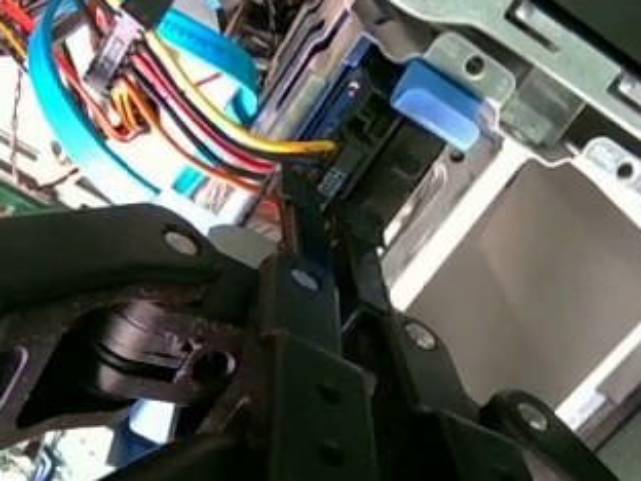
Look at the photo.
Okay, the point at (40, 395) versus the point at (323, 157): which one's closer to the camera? the point at (40, 395)
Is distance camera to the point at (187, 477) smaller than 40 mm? no
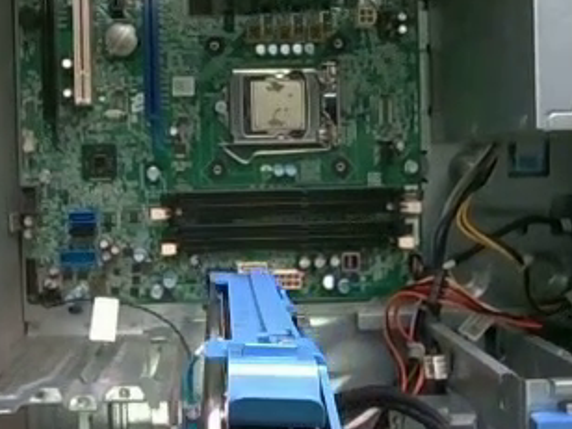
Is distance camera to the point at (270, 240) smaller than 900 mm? yes
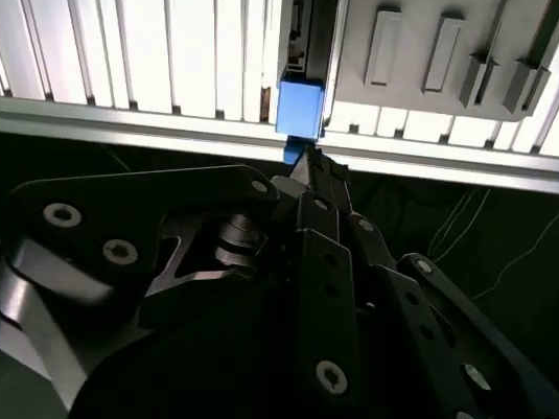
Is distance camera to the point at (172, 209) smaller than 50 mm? no
